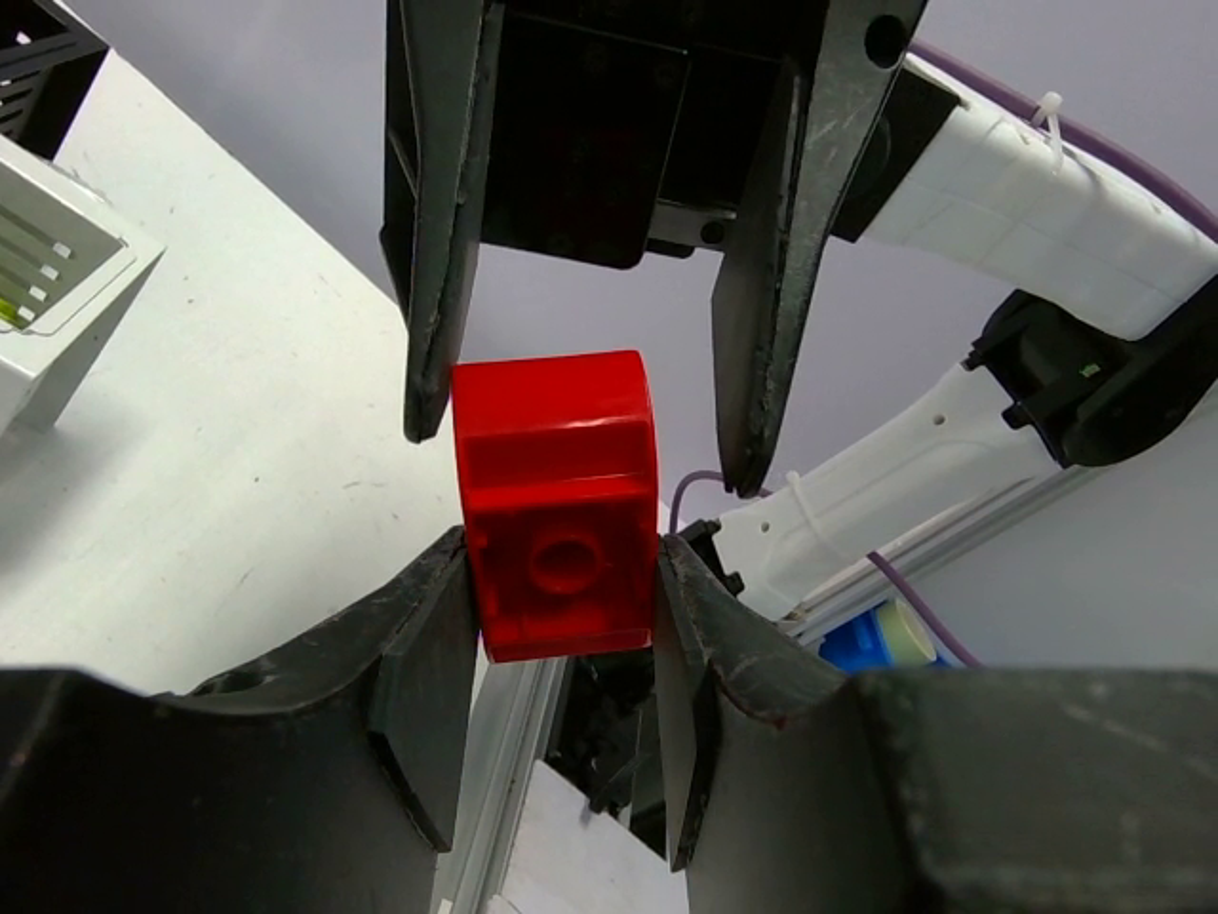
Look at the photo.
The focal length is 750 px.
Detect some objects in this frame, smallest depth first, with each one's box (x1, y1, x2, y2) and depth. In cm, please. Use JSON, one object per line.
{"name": "white plastic basket", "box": [0, 137, 164, 432], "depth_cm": 30.4}
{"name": "blue container", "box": [818, 600, 942, 674], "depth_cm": 83.3}

